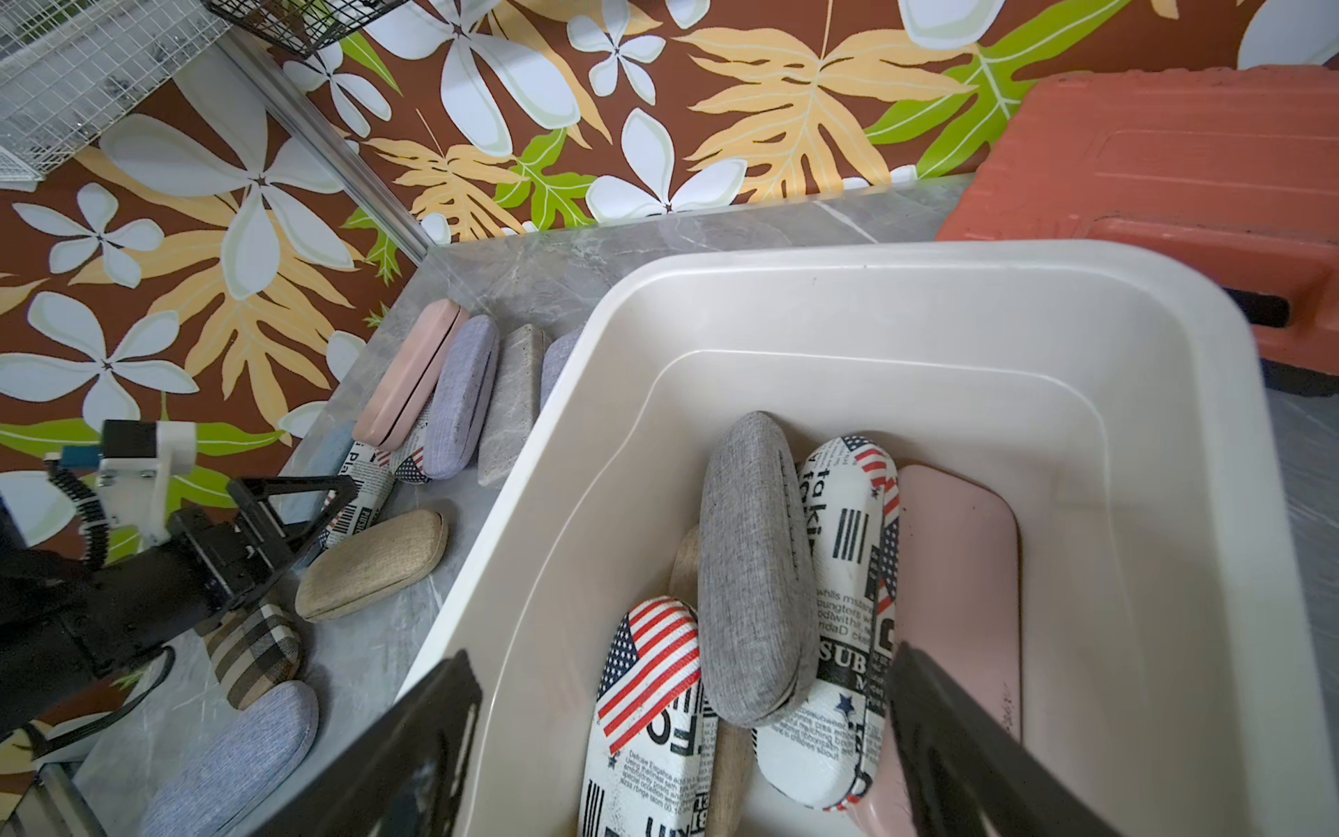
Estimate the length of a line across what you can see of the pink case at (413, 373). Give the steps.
Real span ≈ 15.7 cm
Edge pixels: (371, 445), (455, 303)
Span in the image = √((455 - 371)² + (445 - 303)²) = 165 px
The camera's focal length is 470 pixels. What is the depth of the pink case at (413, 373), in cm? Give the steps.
Distance from the camera = focal length × real span / span in the image = 470 × 15.7 / 165 = 44.7 cm
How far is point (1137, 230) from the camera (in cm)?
27.7
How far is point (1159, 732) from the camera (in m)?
0.123
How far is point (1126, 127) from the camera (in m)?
0.315
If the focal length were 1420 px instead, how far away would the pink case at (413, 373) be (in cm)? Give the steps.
Distance from the camera = focal length × real span / span in the image = 1420 × 15.7 / 165 = 135.1 cm
